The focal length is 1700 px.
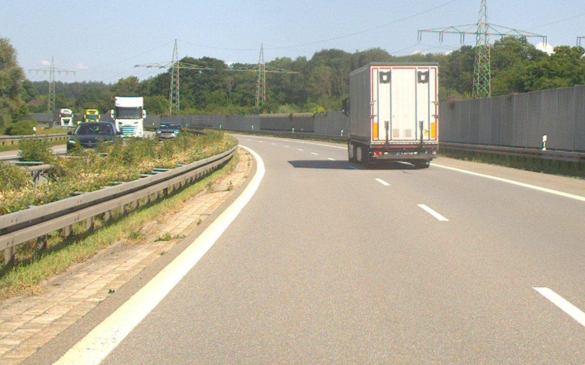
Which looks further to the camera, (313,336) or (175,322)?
(175,322)

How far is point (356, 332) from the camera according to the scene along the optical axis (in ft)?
41.0

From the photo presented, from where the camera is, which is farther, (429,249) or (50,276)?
(429,249)

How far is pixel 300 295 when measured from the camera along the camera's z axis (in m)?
15.3

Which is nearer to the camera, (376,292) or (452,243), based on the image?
(376,292)

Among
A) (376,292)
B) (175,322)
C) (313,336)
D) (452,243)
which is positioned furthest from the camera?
(452,243)

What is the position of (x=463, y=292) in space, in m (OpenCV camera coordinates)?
(1.56, 1.00, 15.49)

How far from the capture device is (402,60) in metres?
62.1

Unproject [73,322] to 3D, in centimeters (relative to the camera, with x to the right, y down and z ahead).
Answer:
(-173, 110, 1352)

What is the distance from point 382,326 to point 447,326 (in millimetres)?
486

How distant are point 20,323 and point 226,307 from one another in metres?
1.85

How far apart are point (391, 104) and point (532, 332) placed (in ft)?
162

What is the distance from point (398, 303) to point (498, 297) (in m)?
1.01

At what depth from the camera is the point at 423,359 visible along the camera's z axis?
11.2 metres

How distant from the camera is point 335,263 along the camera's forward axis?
62.2ft

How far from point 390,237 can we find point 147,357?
1214cm

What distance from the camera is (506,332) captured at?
12587mm

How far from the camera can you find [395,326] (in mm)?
12940

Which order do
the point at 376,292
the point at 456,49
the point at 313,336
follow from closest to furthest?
the point at 313,336 < the point at 376,292 < the point at 456,49

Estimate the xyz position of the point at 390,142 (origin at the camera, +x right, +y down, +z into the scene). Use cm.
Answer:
(359, -146, 6197)

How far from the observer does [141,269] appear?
1840 centimetres

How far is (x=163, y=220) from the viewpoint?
88.7 ft

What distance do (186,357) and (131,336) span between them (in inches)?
50.6
